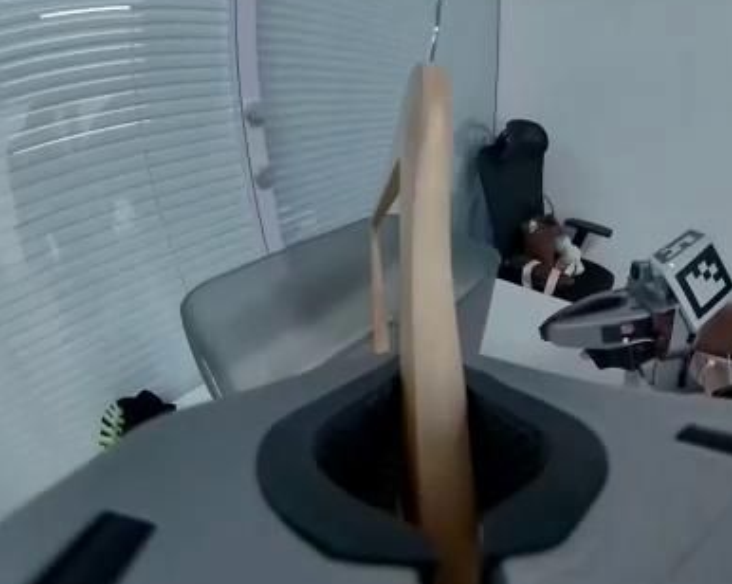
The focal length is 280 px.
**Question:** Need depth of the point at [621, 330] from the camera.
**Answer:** Its depth is about 21.3cm.

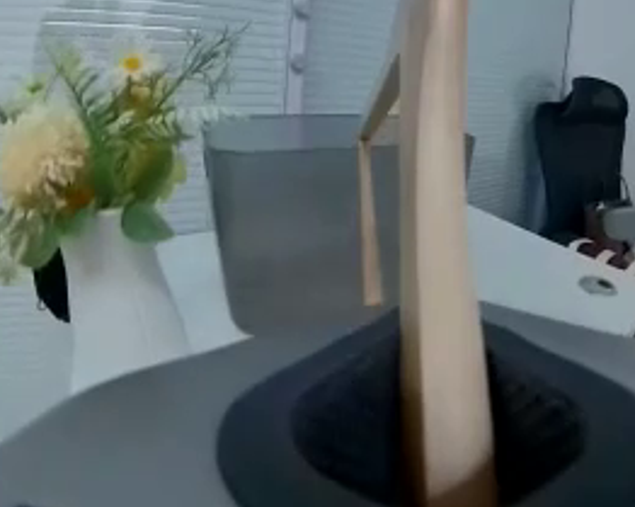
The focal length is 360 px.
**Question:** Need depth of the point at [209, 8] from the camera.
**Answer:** Its depth is about 56.6cm.

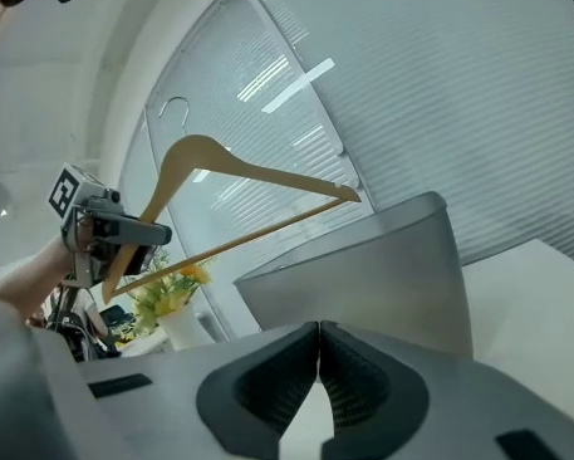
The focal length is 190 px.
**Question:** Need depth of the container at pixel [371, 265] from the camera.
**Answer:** Its depth is about 16.6cm.

